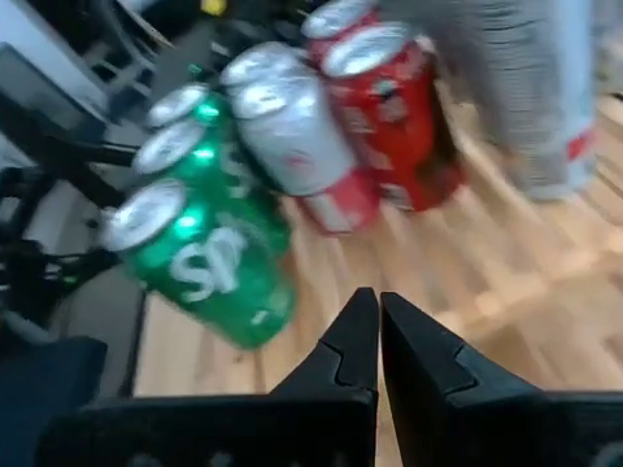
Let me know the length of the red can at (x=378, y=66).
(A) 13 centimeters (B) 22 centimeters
A
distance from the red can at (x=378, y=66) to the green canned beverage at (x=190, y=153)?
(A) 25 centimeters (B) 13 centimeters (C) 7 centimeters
B
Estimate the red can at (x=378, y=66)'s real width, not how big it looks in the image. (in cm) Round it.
6 centimeters.
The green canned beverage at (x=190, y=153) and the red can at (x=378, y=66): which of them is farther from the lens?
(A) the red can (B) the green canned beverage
B
